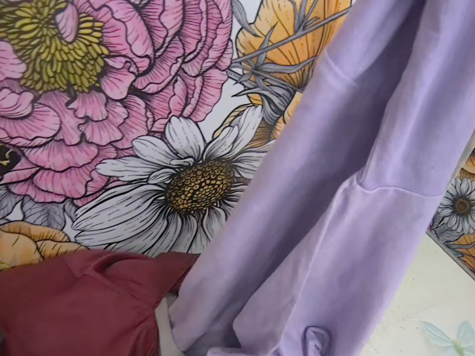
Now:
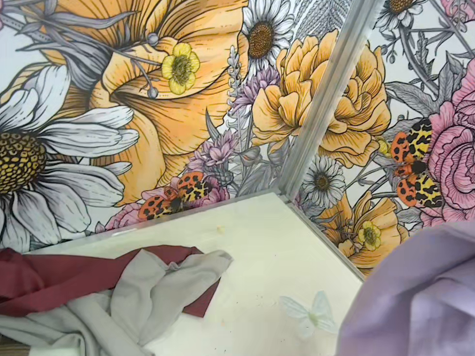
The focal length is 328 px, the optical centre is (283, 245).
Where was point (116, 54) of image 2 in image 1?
[298, 92]
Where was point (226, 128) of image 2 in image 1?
hidden
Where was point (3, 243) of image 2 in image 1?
[191, 249]
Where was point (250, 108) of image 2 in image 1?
hidden
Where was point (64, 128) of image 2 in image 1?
[250, 156]
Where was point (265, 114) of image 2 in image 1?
hidden
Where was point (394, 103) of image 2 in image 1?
out of view
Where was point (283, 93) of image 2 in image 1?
hidden
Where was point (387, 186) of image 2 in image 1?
out of view
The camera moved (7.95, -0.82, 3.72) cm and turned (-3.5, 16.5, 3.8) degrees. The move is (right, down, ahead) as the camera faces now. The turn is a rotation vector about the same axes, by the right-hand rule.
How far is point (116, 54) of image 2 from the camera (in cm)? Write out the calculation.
Match in image 1: (298, 92)
Lens distortion: small, but non-square pixels can throw off triangulation
Estimated depth ≈ 39.8 cm
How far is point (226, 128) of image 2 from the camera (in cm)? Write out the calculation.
Match in image 1: hidden, so can't triangulate
Estimated depth ≈ 59.6 cm
